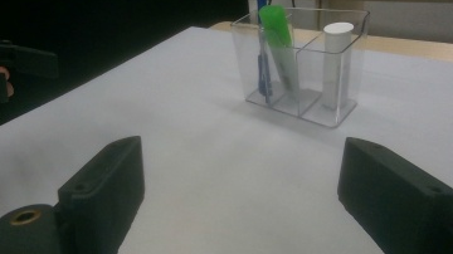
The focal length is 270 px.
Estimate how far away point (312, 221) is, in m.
0.215
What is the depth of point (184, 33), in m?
0.630
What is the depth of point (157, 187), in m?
0.277
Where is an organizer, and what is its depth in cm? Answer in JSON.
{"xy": [300, 77], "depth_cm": 27.8}
